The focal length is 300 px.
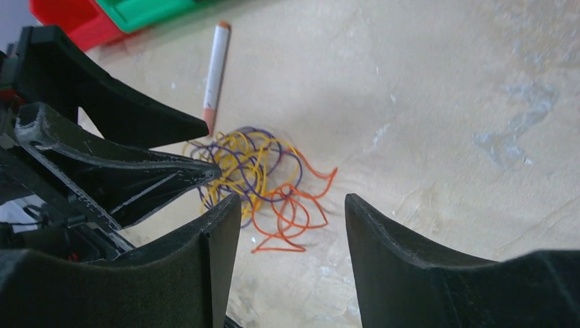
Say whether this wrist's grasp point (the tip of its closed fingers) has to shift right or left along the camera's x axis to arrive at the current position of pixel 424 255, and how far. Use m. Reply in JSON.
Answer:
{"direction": "right", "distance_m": 0.032}

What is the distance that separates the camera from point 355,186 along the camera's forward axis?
25.2 cm

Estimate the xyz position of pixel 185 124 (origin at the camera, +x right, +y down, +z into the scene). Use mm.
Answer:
(-90, -36, 241)

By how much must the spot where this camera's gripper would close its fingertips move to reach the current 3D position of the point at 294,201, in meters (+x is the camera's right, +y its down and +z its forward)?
(0.001, 0.016, 0.131)

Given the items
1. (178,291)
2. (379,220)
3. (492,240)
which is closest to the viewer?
(178,291)

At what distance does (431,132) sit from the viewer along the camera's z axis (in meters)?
0.221

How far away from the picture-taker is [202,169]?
0.711 ft

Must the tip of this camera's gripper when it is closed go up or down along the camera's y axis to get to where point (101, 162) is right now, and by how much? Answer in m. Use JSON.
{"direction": "up", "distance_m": 0.018}

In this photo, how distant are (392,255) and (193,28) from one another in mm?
355

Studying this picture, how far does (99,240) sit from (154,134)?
294 mm

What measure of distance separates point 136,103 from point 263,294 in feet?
0.697

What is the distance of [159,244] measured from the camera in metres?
0.084

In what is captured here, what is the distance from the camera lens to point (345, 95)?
254 mm

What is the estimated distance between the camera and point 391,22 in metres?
0.234

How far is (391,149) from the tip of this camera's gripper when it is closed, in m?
0.120

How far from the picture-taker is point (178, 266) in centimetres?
7.0

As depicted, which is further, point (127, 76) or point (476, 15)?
point (127, 76)

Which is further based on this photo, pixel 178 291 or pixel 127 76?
pixel 127 76

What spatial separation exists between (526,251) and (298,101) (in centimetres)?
20.8

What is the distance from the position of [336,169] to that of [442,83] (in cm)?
10.6

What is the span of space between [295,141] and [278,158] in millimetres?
25

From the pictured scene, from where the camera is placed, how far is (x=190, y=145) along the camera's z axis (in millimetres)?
349

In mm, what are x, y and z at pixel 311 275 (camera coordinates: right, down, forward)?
(15, 99, 274)

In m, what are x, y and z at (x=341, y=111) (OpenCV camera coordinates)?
(0.040, -0.050, 0.256)

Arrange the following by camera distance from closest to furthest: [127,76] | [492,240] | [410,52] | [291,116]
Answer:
1. [492,240]
2. [410,52]
3. [291,116]
4. [127,76]

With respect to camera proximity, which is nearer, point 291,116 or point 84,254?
point 291,116

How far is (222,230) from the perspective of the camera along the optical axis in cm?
10.8
